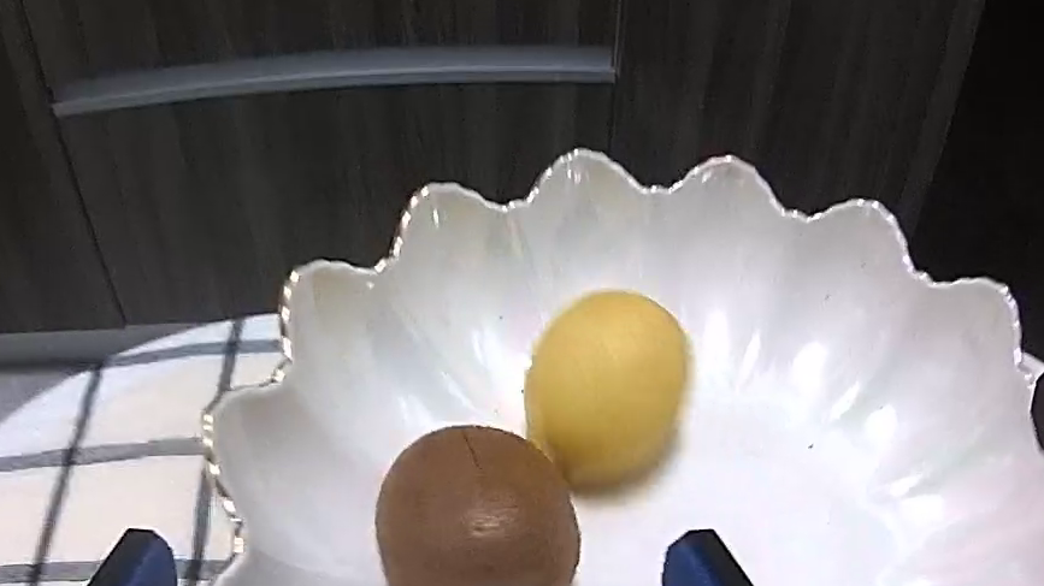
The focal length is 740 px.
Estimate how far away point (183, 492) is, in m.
0.265
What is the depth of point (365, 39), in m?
0.671
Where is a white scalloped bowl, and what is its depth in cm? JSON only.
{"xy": [848, 524], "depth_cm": 23.0}
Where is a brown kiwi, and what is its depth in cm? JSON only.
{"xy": [476, 552], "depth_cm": 18.5}
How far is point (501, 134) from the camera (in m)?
0.736
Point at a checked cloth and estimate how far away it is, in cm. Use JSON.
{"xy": [92, 451], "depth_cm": 27.8}
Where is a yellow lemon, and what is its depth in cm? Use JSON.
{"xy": [609, 386], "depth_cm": 21.6}
